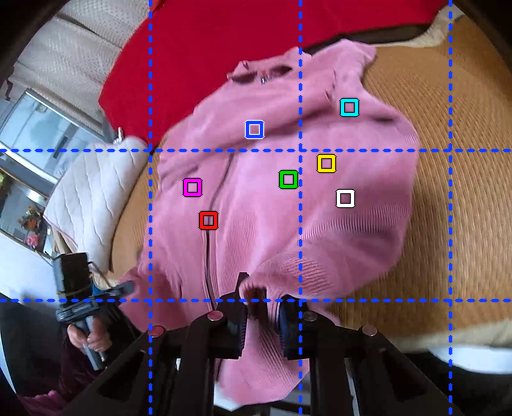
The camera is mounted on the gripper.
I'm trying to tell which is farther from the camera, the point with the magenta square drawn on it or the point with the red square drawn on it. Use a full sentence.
Ranking the point with the magenta square drawn on it and the point with the red square drawn on it by depth, the farther comes out as the point with the magenta square drawn on it.
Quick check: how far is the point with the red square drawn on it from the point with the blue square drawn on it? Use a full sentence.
Taking depth into account, the point with the red square drawn on it and the point with the blue square drawn on it are 11.7cm apart.
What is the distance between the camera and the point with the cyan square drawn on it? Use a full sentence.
The scene depth at the point with the cyan square drawn on it is 15.9cm.
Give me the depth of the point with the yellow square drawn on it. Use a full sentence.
From where the picture was taken, the point with the yellow square drawn on it is about 16.3cm away.
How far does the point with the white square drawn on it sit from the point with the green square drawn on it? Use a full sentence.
The point with the green square drawn on it and the point with the white square drawn on it are 6.8cm apart.
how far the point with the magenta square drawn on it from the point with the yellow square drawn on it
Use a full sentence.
The point with the yellow square drawn on it lies at a distance from the point with the magenta square drawn on it of about 18.4cm.
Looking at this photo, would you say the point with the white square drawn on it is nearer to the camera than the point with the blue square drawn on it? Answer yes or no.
Yes.
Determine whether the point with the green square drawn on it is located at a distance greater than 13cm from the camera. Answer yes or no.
Yes.
